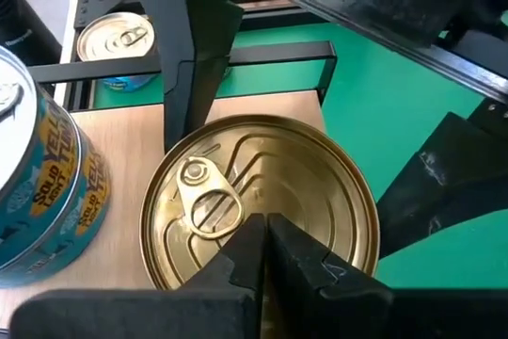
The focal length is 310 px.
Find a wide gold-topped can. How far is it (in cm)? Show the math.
Pixel: (263, 197)
Edge pixels: (142, 206), (369, 190)
Size in the image = √((369 - 142)² + (206 - 190)²) = 228 px
Physical size ≈ 8.5 cm
Distance from the camera = focal length × physical size / size in the image = 310 × 8.5 / 228 = 11.6 cm
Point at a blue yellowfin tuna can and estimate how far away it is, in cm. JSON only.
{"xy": [9, 161], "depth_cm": 9.4}
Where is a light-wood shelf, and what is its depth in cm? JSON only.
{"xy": [122, 122], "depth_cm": 17.0}
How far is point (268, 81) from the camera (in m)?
0.36
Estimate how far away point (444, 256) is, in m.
0.27
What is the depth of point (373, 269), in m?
0.10
